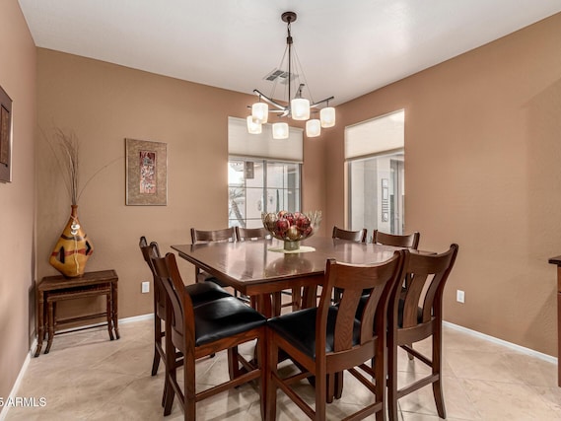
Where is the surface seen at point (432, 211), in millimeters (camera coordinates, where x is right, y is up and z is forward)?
(1642, -11, 3392)

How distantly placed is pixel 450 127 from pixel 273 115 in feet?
7.33

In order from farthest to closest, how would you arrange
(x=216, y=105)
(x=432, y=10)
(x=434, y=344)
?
(x=216, y=105) > (x=432, y=10) > (x=434, y=344)

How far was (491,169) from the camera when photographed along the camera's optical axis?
2.86 m

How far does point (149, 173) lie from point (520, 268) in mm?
3745

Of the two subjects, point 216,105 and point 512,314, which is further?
point 216,105

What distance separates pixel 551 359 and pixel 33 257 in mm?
4480

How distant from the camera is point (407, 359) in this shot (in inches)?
99.0

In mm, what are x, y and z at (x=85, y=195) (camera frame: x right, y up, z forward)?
(-1972, 150, 3308)

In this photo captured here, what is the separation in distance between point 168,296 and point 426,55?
3.19 m

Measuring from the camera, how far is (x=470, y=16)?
248cm

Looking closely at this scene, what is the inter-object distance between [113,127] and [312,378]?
10.1ft

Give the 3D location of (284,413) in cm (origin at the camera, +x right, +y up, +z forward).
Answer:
(3, -121, 190)

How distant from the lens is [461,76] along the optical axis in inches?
122

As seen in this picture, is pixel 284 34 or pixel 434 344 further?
pixel 284 34

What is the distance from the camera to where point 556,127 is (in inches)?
95.8

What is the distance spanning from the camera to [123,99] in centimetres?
348

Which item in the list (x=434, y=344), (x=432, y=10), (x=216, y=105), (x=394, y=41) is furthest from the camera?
(x=216, y=105)

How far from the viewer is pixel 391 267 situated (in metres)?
1.45

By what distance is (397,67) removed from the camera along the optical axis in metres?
3.41

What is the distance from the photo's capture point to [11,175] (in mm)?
2190

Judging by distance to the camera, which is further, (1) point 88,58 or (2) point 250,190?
(2) point 250,190

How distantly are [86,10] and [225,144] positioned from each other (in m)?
1.90
